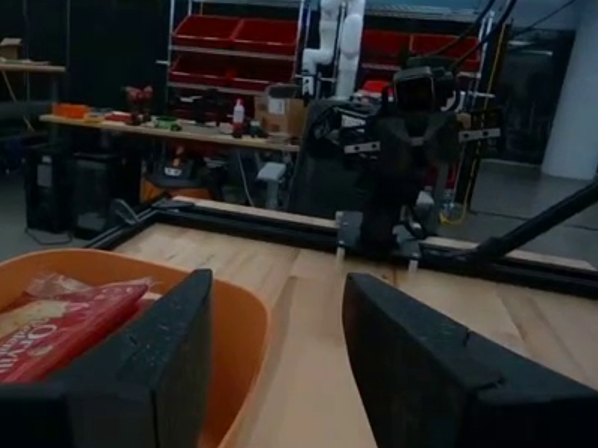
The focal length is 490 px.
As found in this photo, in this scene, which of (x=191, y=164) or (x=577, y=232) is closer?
(x=191, y=164)

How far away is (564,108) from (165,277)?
17.298 feet

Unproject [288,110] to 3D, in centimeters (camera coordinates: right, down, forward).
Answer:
(-7.3, -72.1, 307.2)

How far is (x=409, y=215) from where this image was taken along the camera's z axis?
76.8 centimetres

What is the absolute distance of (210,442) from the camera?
0.320 meters

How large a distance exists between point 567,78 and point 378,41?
2196mm

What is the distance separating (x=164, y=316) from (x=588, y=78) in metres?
5.517

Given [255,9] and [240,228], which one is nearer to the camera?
[240,228]

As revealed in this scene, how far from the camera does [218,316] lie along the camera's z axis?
322 mm

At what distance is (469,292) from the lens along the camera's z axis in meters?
0.684

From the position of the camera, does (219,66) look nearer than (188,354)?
No

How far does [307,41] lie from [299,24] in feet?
0.495

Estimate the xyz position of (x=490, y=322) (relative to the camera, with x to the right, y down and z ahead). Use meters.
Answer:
(0.222, 0.116, 0.600)

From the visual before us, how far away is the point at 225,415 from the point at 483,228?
3.577 metres

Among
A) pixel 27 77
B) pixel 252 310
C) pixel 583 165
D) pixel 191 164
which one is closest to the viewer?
pixel 252 310

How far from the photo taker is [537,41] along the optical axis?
4.747 metres

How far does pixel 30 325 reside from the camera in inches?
9.91

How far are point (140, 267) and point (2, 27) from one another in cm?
457.0

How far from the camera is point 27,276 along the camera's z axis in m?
0.316

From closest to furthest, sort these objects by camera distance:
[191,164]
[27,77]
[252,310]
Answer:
[252,310] → [191,164] → [27,77]

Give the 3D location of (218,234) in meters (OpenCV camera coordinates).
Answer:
(-0.130, 0.017, 0.767)

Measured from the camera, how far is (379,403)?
89 mm

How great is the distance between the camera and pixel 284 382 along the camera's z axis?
41.8 cm
